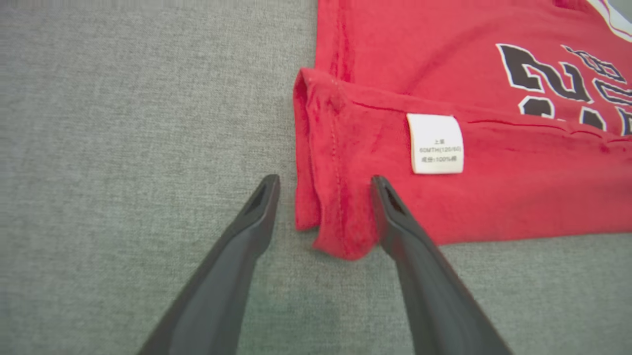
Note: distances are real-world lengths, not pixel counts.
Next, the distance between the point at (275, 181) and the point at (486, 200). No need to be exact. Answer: 106 mm.
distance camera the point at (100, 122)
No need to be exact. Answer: 107 mm.
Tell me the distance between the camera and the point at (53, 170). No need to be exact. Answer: 97 mm.
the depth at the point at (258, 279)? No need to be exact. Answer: 99 mm.
